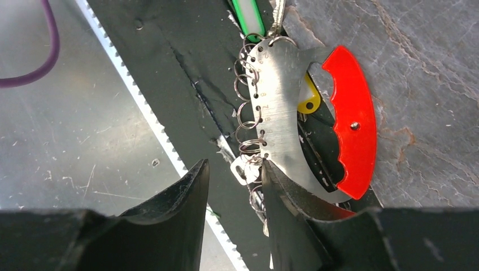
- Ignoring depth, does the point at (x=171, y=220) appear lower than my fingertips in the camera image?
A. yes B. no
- A. yes
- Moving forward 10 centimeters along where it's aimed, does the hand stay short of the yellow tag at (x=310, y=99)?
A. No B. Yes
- A. No
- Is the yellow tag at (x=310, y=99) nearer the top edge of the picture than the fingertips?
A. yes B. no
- A. yes
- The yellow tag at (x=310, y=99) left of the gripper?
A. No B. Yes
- A. No
